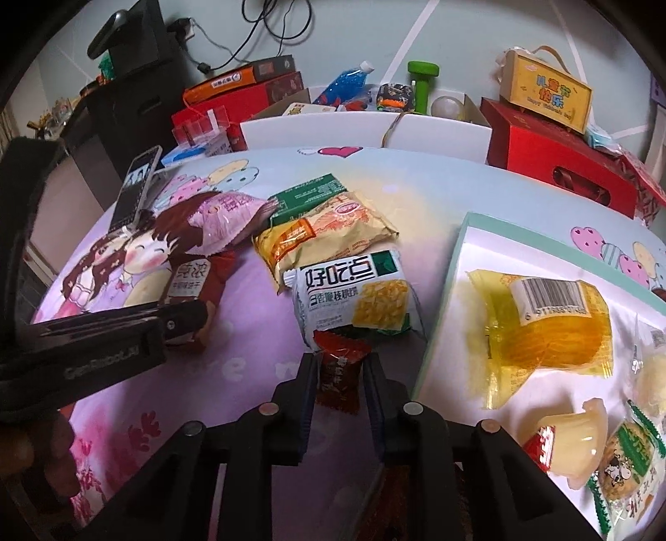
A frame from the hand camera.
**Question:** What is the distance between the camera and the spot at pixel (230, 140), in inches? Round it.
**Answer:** ~20 in

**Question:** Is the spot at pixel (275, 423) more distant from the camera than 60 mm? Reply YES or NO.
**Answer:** YES

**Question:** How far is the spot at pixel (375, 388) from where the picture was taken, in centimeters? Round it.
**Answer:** ~9 cm

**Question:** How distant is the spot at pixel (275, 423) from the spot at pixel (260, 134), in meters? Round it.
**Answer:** ~0.44 m

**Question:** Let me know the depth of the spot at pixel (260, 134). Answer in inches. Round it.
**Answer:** ~14 in

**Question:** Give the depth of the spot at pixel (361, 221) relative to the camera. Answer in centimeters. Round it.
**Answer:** ~16 cm

